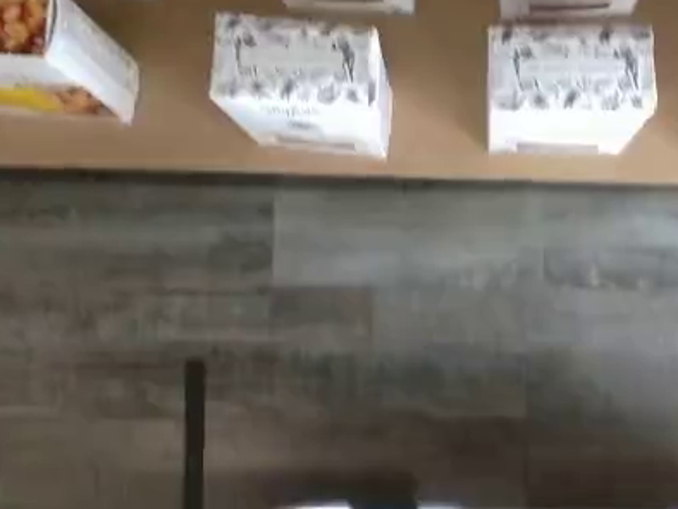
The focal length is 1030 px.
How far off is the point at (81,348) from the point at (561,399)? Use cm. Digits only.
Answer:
46.8
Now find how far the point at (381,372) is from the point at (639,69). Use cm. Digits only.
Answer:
40.3
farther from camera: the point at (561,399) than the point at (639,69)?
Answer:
yes
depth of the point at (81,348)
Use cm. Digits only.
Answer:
104.7
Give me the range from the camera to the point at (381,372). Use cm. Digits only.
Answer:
100.5
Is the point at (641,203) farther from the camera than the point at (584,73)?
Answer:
yes
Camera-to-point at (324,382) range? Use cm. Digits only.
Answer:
101.2
